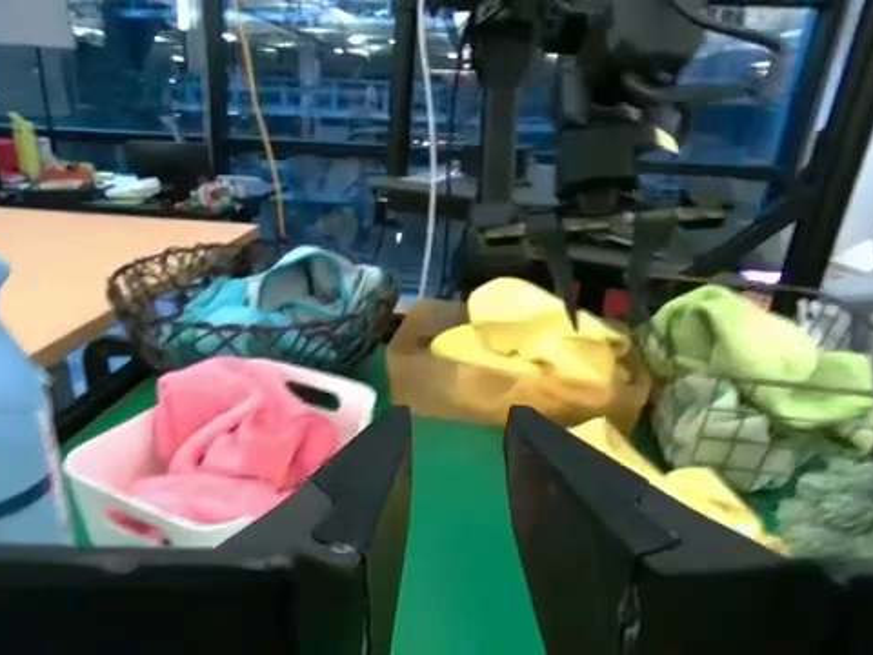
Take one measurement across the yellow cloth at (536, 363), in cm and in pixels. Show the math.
Actual size ~ 16.2 cm
Opposite edges: (465, 326), (608, 401)
Apparent size = sqrt((608 - 465)**2 + (401 - 326)**2) = 161 px
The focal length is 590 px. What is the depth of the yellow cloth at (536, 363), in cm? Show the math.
Depth = focal length * actual size / apparent size = 590 * 16.2 / 161 = 59.4 cm
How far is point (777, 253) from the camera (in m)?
0.70
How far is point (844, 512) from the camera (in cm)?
31.4
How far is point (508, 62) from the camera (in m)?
0.68
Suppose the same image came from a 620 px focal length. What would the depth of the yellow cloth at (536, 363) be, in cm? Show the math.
Depth = focal length * actual size / apparent size = 620 * 16.2 / 161 = 62.4 cm
